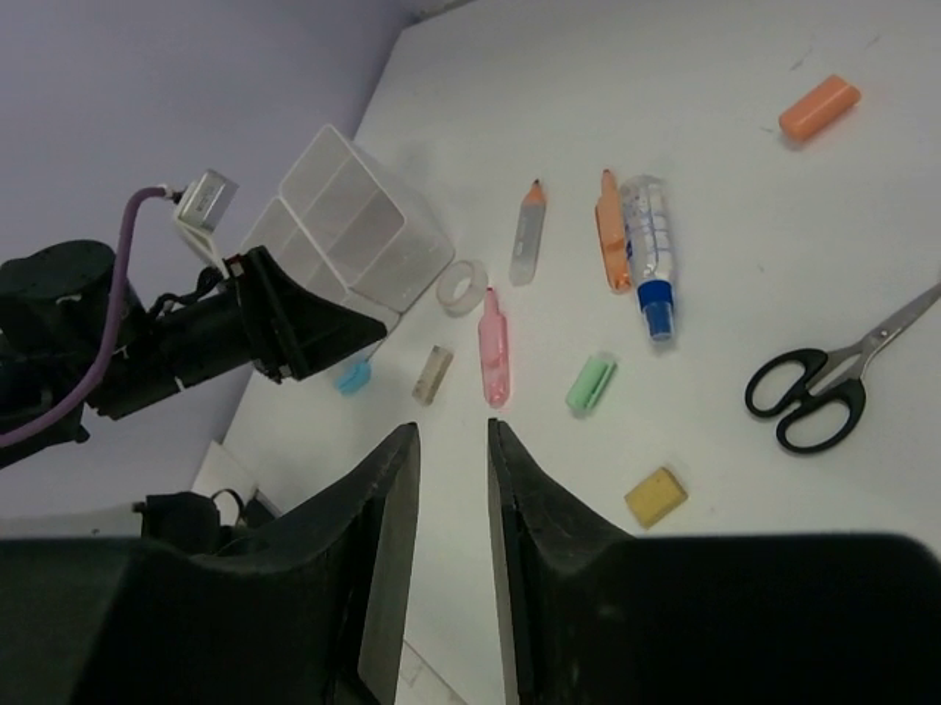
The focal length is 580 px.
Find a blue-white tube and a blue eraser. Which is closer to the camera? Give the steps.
Blue-white tube: at (641, 191), depth ≈ 42.6 cm
Blue eraser: at (358, 375), depth ≈ 62.9 cm
Comparison: 42.6 < 62.9
Closer: blue-white tube
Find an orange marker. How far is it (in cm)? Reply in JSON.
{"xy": [834, 96], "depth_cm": 35.4}
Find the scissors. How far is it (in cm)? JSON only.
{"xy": [844, 389], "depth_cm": 30.8}
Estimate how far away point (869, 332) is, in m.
0.311
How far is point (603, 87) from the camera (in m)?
0.527
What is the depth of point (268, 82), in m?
0.811
